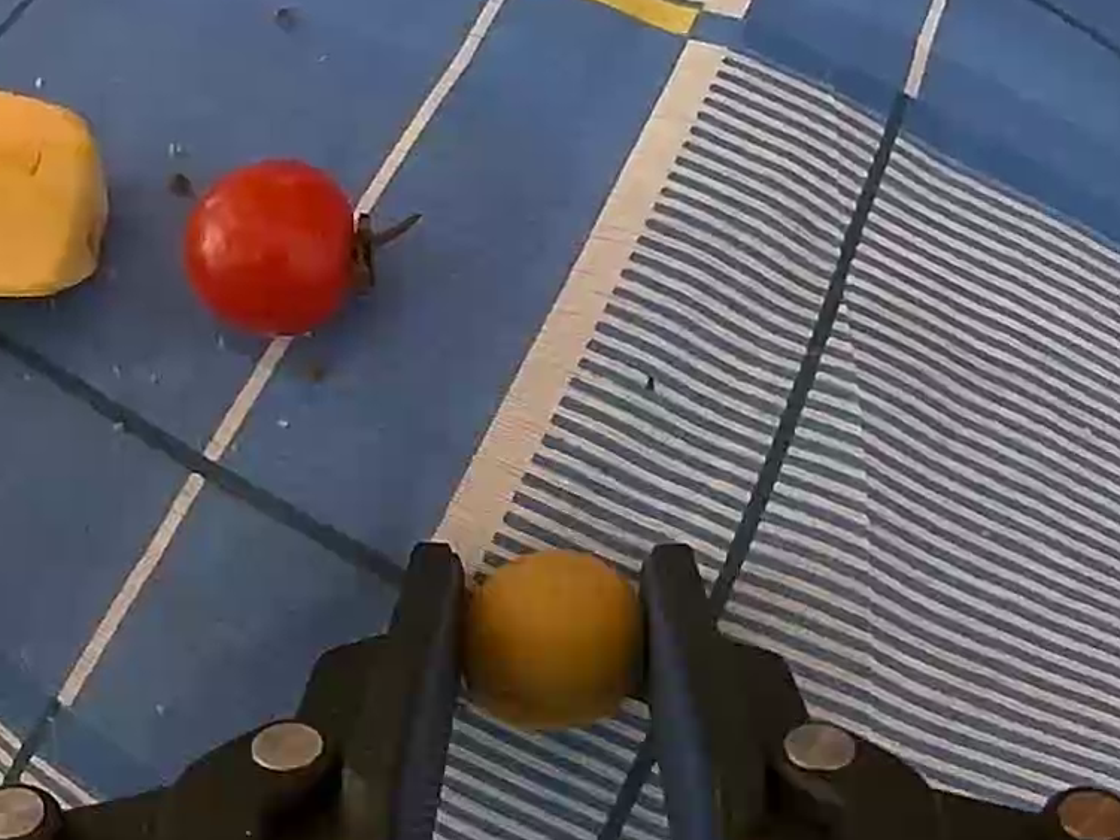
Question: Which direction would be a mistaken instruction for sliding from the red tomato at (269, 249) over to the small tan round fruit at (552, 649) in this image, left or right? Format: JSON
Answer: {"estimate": "left"}

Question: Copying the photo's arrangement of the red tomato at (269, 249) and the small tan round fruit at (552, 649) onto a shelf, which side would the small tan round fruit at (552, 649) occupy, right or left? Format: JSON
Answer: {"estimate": "right"}

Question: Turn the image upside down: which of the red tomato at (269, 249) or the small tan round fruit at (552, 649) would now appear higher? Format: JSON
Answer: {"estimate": "the small tan round fruit"}

